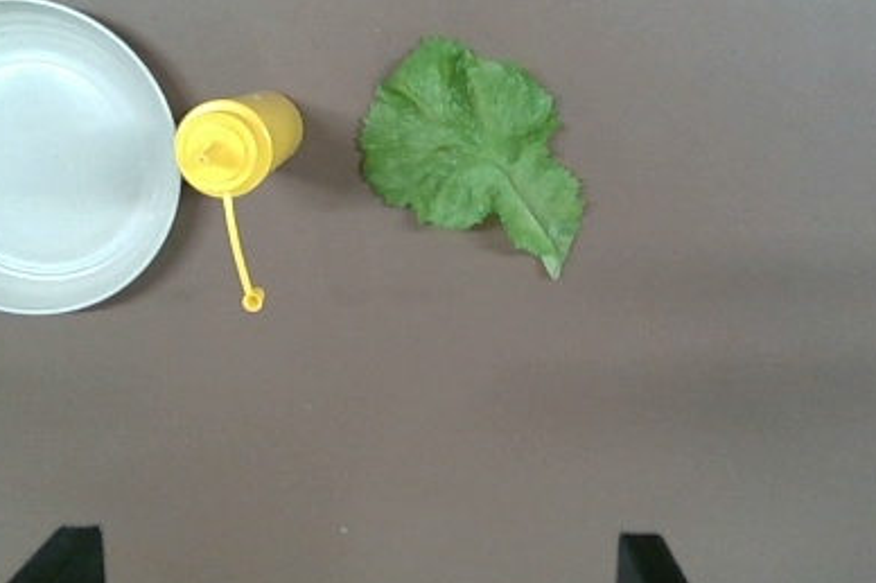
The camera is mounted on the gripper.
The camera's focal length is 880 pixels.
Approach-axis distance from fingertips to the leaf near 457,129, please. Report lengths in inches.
~15.6 inches
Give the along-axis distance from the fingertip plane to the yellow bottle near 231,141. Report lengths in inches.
~10.1 inches
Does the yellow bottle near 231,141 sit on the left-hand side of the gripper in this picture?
yes
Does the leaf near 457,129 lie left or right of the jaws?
right
